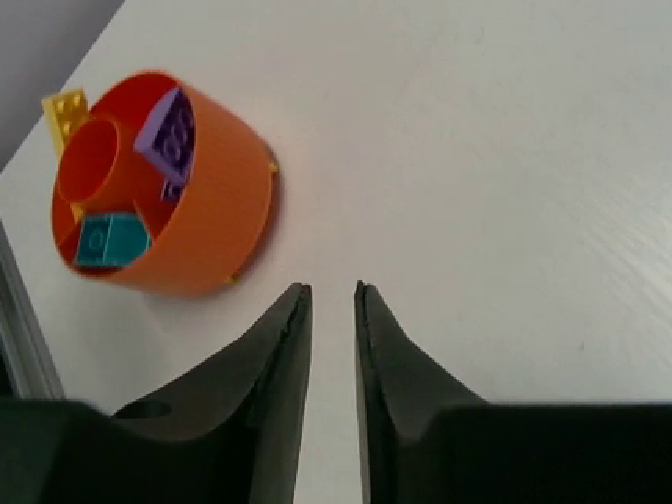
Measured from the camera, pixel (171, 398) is 3.2 in away.
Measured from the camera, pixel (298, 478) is 15.6 in away.
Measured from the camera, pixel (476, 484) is 1.3 in away.
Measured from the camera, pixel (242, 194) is 16.4 in away.
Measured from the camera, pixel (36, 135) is 27.3 in away.
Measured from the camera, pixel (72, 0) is 26.2 in away.
